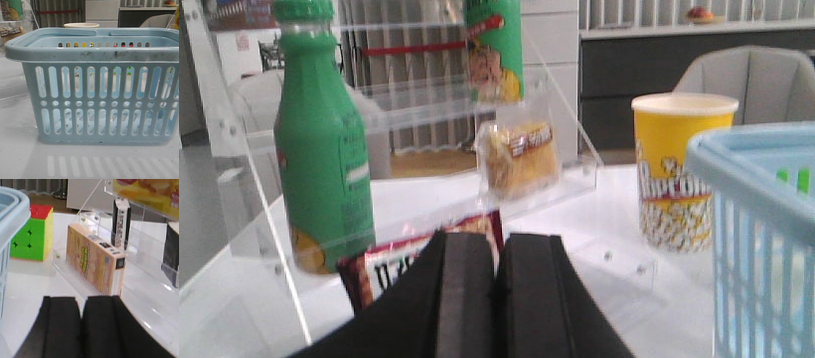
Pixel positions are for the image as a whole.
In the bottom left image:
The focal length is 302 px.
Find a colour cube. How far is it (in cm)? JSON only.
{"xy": [32, 233], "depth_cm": 59.6}
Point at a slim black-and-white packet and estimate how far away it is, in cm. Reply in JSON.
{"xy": [120, 223], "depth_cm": 49.6}
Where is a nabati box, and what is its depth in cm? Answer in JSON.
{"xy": [167, 180], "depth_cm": 46.9}
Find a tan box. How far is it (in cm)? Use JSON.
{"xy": [95, 258], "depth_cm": 50.3}
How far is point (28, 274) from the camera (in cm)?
56.5
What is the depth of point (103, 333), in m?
0.09
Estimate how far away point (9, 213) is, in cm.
30.2
